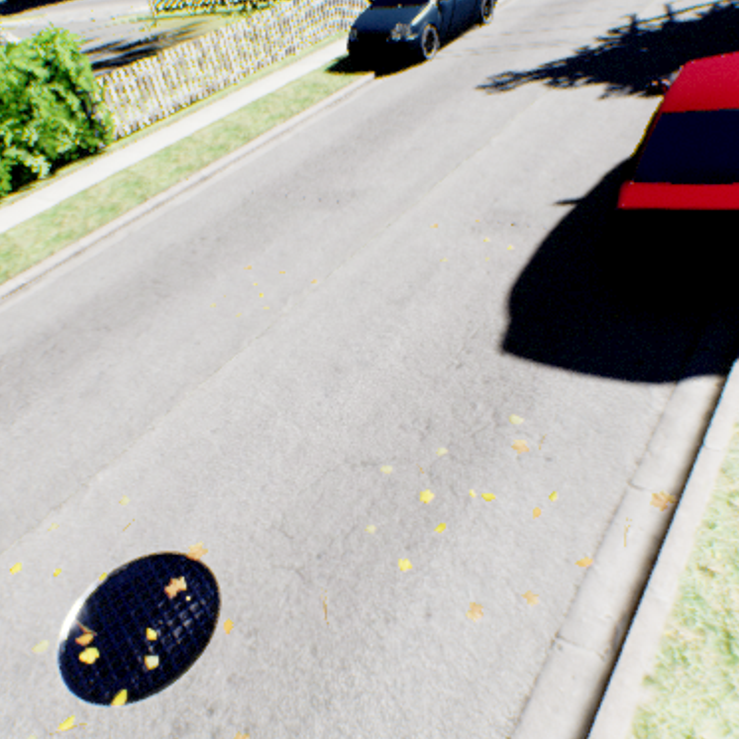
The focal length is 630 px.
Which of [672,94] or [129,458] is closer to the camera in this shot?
[129,458]

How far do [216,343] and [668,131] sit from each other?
4.89 metres

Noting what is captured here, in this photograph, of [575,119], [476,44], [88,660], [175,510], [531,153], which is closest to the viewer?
[88,660]

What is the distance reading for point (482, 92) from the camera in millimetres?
12457

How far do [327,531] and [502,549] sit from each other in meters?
1.27

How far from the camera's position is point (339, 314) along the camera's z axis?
23.1ft

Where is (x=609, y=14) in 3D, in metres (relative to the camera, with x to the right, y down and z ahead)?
(5.66, -8.41, 15.46)

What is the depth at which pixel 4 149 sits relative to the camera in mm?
11952

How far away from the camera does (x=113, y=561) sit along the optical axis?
4802 millimetres

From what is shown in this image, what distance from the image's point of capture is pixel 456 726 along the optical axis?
3533 millimetres

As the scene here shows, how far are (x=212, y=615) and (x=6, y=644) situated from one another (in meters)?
1.51

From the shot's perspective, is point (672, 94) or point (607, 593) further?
point (672, 94)

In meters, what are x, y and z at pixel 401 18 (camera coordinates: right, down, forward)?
(0.68, -7.86, 14.44)

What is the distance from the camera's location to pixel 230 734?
3667mm

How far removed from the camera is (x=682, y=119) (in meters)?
5.84

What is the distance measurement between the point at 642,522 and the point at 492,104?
9.47 metres

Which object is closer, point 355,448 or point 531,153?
point 355,448

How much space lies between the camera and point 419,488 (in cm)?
492

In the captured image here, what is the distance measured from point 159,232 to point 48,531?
5.78 meters

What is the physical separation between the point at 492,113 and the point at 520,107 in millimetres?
493

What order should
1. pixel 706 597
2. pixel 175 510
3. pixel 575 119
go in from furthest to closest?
pixel 575 119 → pixel 175 510 → pixel 706 597

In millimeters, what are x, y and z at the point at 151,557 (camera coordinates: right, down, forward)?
(-1678, 1447, 4774)

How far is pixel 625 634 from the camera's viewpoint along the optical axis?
3.80 meters
